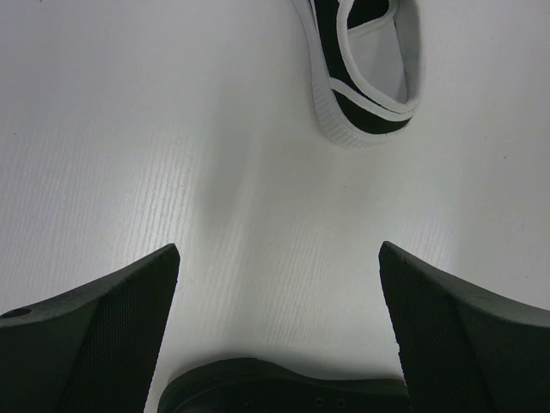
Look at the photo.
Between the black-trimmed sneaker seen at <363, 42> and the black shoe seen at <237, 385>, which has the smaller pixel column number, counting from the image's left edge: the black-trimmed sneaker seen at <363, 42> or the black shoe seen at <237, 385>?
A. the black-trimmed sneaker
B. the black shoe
B. the black shoe
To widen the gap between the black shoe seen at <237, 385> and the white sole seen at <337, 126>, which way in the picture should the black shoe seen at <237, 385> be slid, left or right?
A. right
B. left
B. left
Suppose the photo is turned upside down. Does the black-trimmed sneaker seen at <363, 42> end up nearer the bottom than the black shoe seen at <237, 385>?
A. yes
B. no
A. yes
